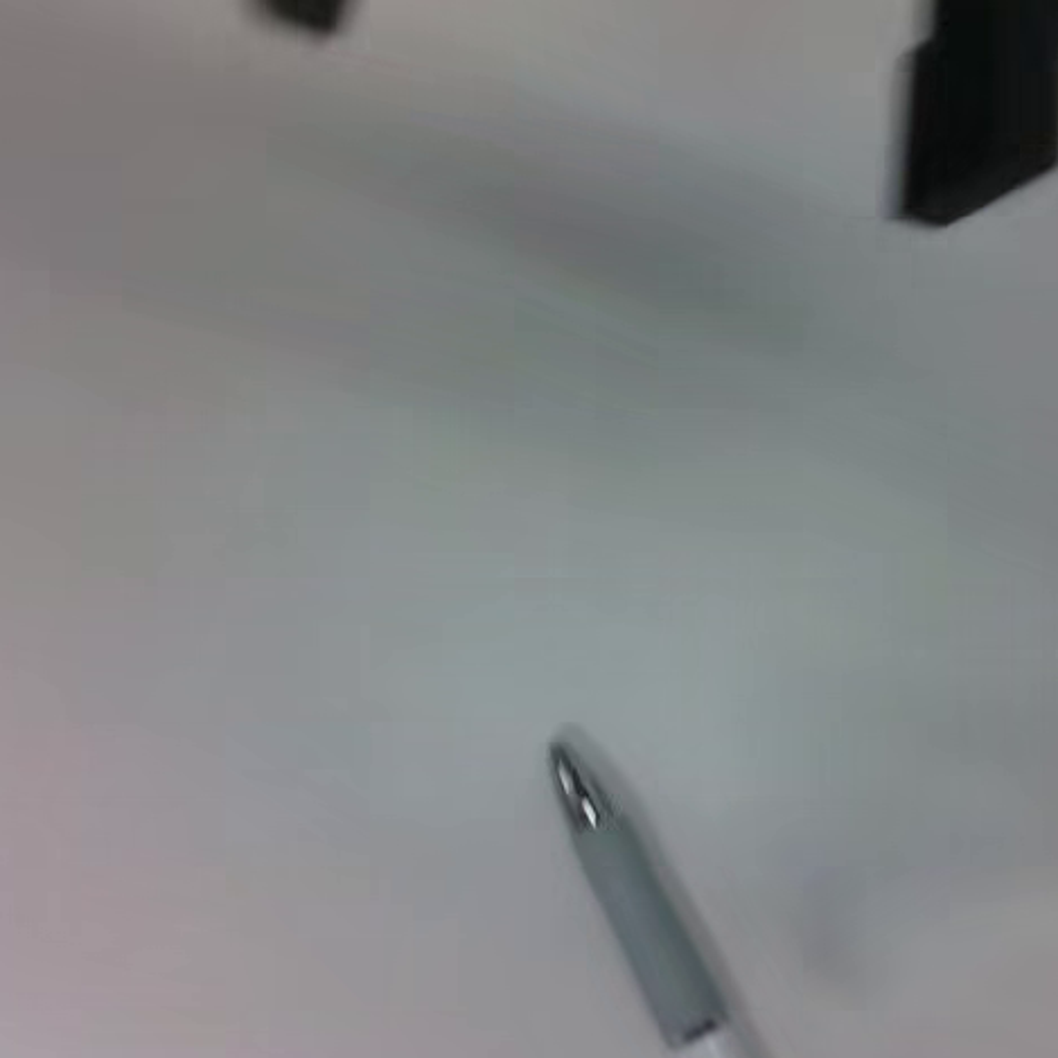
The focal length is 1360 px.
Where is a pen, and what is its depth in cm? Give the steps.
Location: (686, 1004)
Edges: (614, 931), (671, 904)
Span in the image = sqrt((671 - 614)**2 + (931 - 904)**2) = 63 px
Physical span ~ 1.1 cm
Distance = focal length * physical span / span in the image = 1360 * 1.1 / 63 = 23.7 cm
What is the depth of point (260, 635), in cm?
24.4
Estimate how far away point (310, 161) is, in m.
0.272
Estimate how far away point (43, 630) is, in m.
0.238
